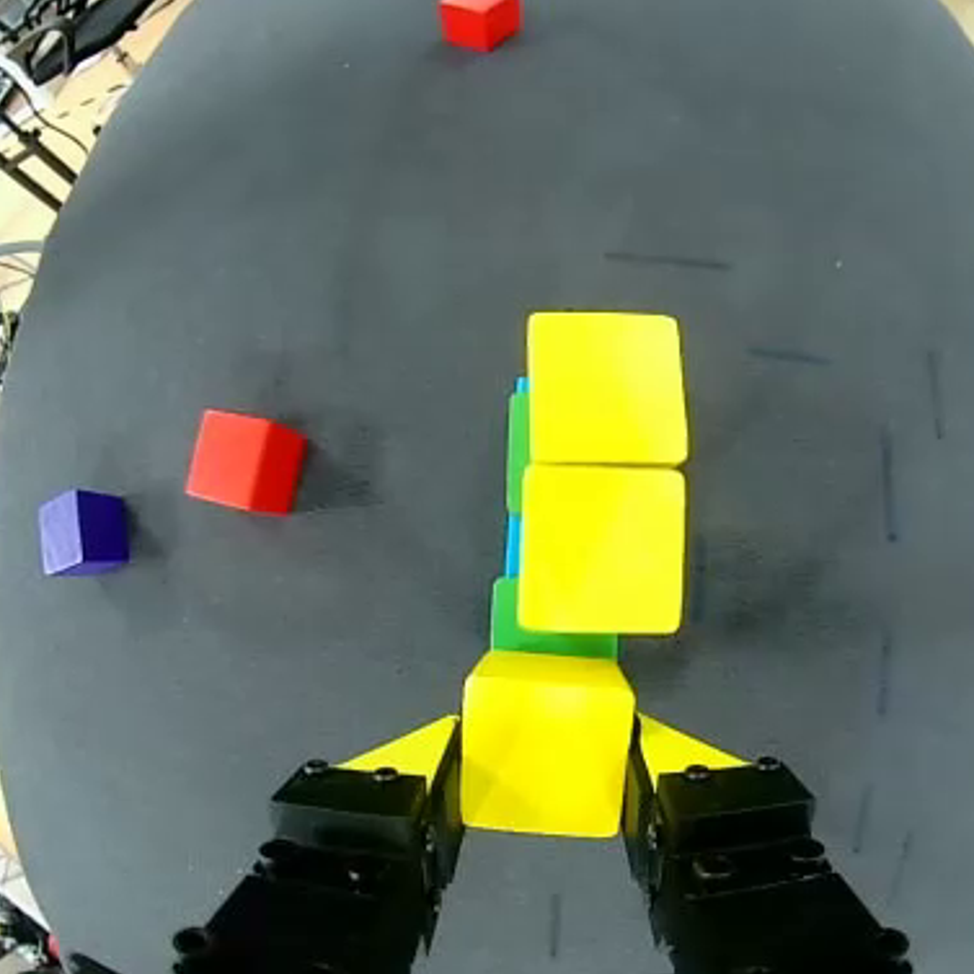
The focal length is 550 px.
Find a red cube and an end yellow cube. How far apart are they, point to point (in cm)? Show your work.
Red cube: at (249, 458), depth ≈ 15.5 cm
End yellow cube: at (605, 528), depth ≈ 9.9 cm
Difference in the image plane ≈ 11.1 cm
Depth difference = 15.5 − 9.9 = 5.6 cm
Straight-line distance = √(difference in the image plane² + depth difference²) = √(11.1² + 5.6²) = 12.4 cm
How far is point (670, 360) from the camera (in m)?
0.10
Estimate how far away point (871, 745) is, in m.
0.18
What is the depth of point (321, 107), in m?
0.20
